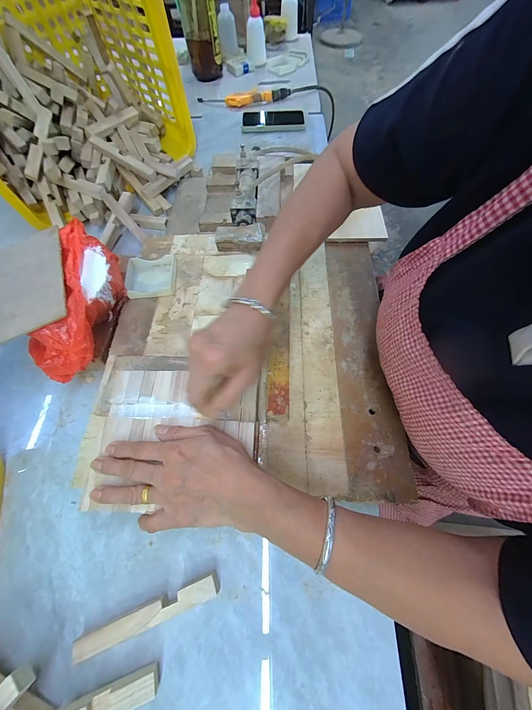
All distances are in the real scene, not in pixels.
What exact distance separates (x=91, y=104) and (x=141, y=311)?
0.574 meters

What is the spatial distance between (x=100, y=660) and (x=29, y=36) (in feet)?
3.386

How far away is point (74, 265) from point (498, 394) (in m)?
0.482

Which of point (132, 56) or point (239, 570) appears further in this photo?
point (132, 56)

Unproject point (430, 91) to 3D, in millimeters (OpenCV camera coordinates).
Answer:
(120, -192, 183)

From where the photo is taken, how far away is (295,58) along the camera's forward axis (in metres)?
0.843

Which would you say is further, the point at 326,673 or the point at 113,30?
the point at 113,30

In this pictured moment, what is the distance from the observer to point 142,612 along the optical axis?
0.266 metres

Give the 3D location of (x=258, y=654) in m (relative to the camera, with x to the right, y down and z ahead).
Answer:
(-0.008, 0.311, 0.261)

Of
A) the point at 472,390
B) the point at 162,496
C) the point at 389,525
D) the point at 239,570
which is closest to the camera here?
the point at 472,390

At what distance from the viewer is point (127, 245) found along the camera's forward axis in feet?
1.674

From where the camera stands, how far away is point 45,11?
515 millimetres

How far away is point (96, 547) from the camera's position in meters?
0.307

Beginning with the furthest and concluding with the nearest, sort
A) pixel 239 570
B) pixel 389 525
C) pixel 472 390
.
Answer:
pixel 239 570 > pixel 389 525 > pixel 472 390

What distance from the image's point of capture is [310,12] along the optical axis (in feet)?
4.477

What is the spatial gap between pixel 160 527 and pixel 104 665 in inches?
6.63

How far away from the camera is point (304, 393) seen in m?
0.333

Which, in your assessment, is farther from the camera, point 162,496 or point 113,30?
point 113,30

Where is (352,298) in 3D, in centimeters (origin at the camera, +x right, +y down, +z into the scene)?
(14.6, -9.4, 42.2)

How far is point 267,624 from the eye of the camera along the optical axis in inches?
10.54

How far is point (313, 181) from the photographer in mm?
262

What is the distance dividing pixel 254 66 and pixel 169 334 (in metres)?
1.030

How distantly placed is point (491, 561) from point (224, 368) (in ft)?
0.779
